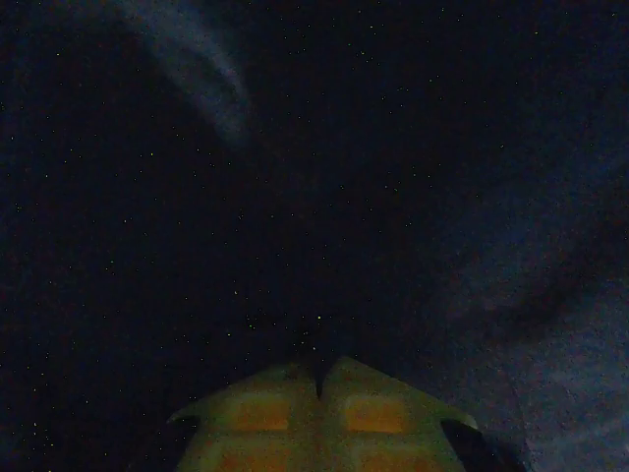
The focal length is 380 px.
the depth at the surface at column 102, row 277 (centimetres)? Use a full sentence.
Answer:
The surface at column 102, row 277 lies at roughly 8.0 centimetres from the camera.
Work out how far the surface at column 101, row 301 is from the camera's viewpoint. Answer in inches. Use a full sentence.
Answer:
The distance between the lens and the surface at column 101, row 301 is 3.2 inches.
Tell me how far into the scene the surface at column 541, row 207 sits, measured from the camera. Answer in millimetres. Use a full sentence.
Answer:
In camera coordinates, the surface at column 541, row 207 has a depth of 92 millimetres.
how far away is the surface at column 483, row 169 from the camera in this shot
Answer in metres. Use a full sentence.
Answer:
The surface at column 483, row 169 is at a depth of 0.085 metres.
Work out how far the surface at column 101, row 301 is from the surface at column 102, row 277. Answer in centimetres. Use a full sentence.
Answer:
In the real scene, the surface at column 101, row 301 and the surface at column 102, row 277 are separated by 0.6 centimetres, point to point.
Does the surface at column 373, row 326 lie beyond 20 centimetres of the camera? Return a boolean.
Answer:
False
